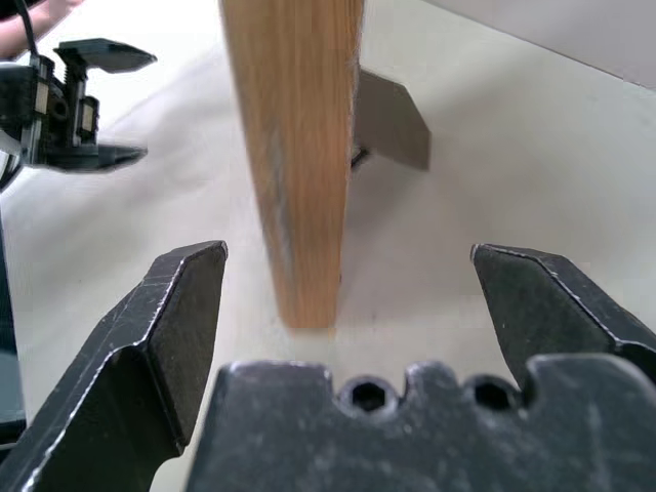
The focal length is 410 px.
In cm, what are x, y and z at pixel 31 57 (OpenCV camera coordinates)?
(-19.8, -12.8, 27.2)

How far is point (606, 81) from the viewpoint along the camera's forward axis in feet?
0.71

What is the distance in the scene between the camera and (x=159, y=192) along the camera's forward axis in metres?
0.30

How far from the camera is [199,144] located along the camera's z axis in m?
0.31

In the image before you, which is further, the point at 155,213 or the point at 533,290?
the point at 155,213

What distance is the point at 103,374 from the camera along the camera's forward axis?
5.4 cm

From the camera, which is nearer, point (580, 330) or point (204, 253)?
point (580, 330)

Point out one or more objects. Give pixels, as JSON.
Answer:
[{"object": "fold-out stand", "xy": [391, 119]}]

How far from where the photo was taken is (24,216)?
342mm

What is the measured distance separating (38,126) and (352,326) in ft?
0.80

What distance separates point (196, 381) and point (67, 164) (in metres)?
0.28

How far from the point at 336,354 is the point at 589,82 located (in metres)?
0.20

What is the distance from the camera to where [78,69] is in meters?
0.29

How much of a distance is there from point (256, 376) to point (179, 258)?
0.111ft

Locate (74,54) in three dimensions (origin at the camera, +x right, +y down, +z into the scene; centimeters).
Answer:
(-18.0, -13.8, 28.9)

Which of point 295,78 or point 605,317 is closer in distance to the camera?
point 605,317

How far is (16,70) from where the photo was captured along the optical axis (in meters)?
0.26

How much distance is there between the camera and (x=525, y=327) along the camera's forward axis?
8.0cm
